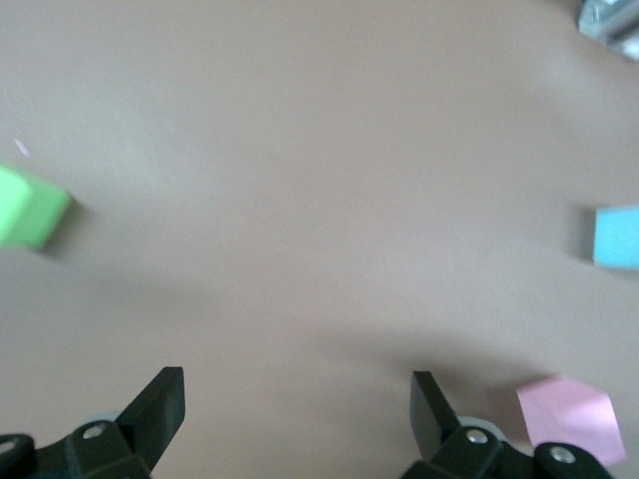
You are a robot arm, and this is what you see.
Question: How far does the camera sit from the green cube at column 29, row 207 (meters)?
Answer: 0.331 m

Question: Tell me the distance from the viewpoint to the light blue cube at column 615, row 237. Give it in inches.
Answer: 16.6 in

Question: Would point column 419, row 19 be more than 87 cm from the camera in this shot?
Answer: No

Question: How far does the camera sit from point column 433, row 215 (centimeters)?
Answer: 41.8 cm

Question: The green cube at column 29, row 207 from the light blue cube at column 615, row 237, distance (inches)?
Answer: 23.0 in

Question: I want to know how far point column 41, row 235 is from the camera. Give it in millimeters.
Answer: 366 mm

